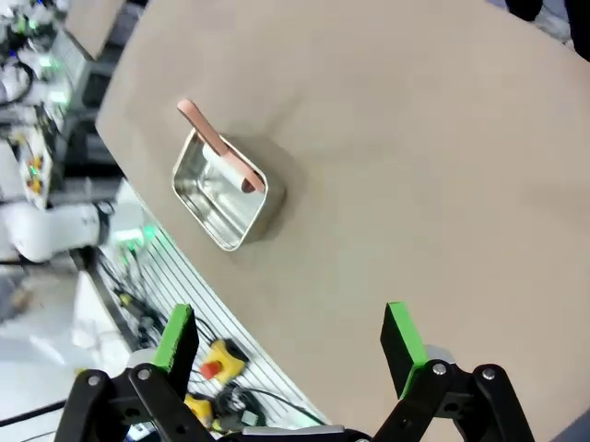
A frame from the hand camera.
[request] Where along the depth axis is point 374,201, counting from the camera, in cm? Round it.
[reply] 40 cm
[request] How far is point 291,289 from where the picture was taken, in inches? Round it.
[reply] 19 in
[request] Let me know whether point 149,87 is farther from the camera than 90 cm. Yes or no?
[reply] No
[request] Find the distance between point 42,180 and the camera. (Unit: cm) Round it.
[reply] 154 cm
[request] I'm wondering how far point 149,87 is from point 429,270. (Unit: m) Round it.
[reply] 0.67 m
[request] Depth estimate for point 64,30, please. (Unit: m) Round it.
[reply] 1.69 m
